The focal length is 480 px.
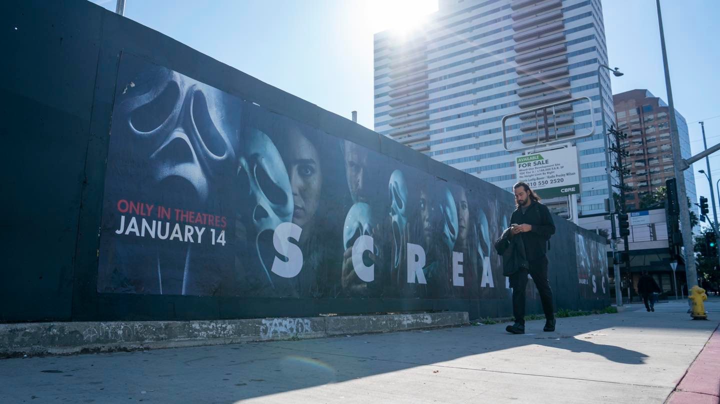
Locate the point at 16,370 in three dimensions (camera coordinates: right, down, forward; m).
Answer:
(-1.98, 0.97, 2.80)

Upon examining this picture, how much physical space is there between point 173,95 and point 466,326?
19.3 feet

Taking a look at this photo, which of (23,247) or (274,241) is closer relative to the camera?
(23,247)

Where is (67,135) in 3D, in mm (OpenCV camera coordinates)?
(-2362, -540, 3918)

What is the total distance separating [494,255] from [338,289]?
5896 millimetres

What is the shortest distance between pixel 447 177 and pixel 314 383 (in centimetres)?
757

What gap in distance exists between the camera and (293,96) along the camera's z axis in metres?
6.35

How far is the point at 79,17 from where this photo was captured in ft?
13.4

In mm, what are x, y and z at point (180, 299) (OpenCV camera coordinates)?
(-1686, 917, 4547)

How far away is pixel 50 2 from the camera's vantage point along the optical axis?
395 centimetres

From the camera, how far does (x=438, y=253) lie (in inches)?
356

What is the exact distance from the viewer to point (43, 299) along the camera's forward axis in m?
3.63

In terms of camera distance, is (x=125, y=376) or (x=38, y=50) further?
(x=38, y=50)

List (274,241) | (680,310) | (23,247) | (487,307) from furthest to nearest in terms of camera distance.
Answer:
(680,310), (487,307), (274,241), (23,247)

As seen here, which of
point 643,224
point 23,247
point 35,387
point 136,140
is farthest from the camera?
point 643,224

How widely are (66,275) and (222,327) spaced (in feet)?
4.63

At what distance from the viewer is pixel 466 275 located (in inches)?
390

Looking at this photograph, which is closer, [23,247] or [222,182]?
[23,247]

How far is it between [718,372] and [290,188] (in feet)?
14.6

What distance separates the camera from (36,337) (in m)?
3.39

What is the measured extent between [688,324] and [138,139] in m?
9.29

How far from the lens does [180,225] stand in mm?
4625

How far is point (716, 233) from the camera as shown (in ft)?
95.1
